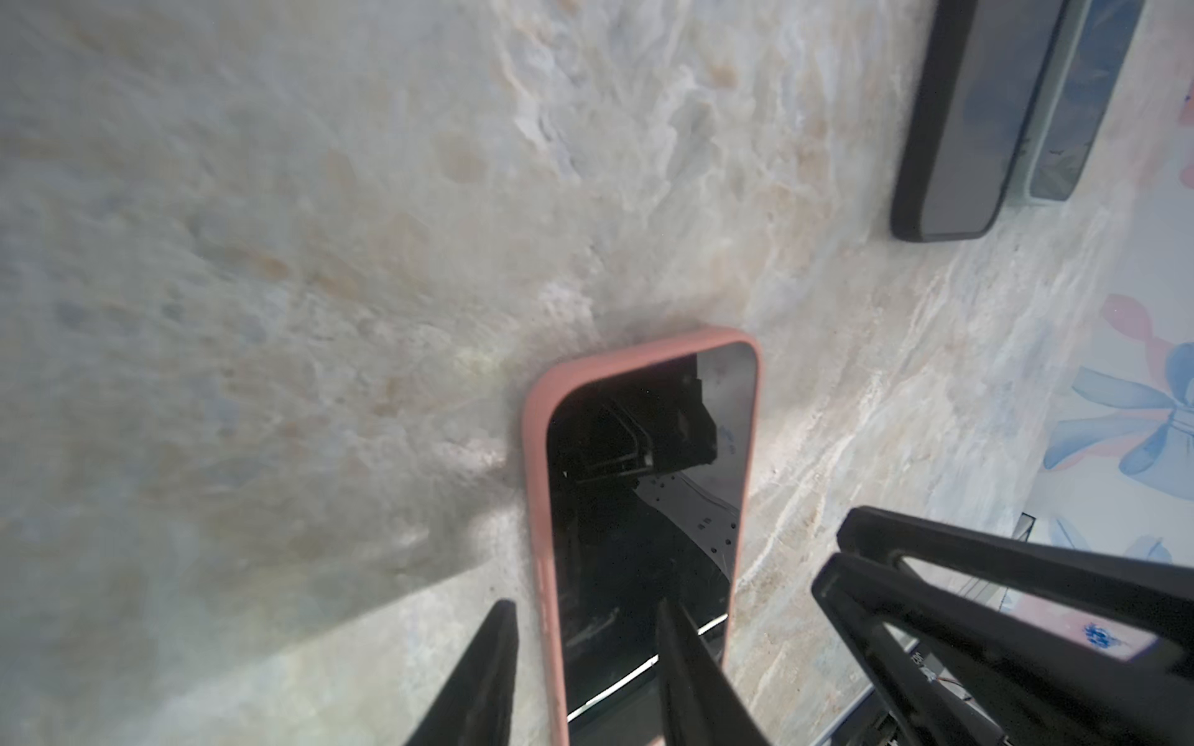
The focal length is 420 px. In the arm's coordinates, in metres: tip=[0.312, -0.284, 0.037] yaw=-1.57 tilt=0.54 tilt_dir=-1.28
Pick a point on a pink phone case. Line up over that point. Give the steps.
Pink phone case: pixel (582, 371)
Where the gripper would land: (551, 576)
Offset right in the picture ≈ 0.010 m
Offset up in the picture ≈ 0.050 m
Picture right, in the arm's axes = (cos(yaw), sin(yaw)) = (cos(-1.57), sin(-1.57)) = (0.001, -1.000)
Picture up, in the arm's axes = (-sin(yaw), cos(yaw)) = (1.000, 0.001)
Move = offset right × picture right + offset up × picture up = 0.010 × (0.001, -1.000) + 0.050 × (1.000, 0.001) = (0.050, -0.010) m
Goal = tip + move = (0.312, -0.284) + (0.050, -0.010) = (0.362, -0.294) m
Length of the move = √(0.050² + (-0.010)²) = 0.051 m
Lined up to begin with (within 0.02 m)? 0.051 ≥ 0.02, so no
